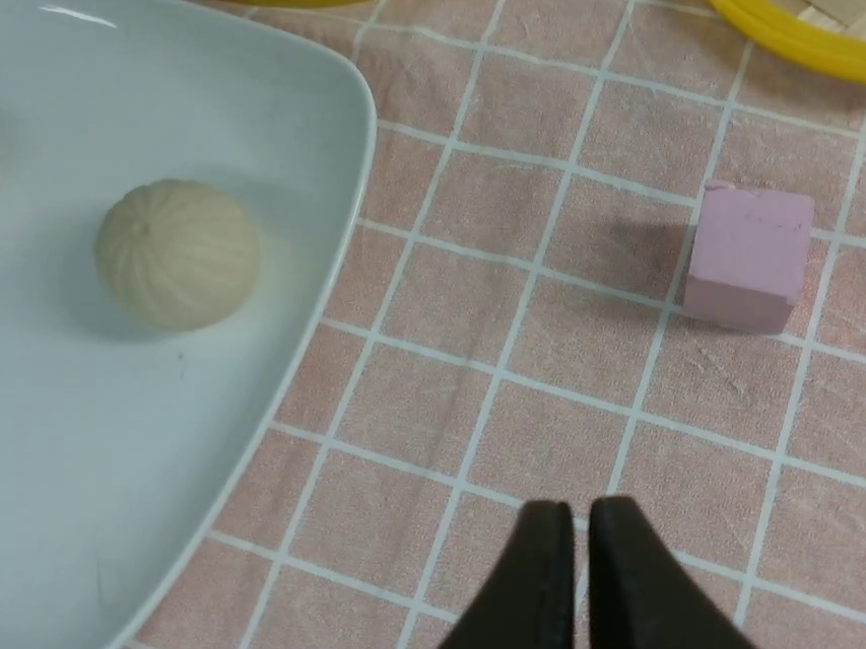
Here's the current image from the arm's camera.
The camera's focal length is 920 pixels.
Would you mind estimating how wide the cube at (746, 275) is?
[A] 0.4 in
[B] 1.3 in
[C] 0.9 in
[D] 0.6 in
B
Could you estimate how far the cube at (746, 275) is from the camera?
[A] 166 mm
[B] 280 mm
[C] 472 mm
B
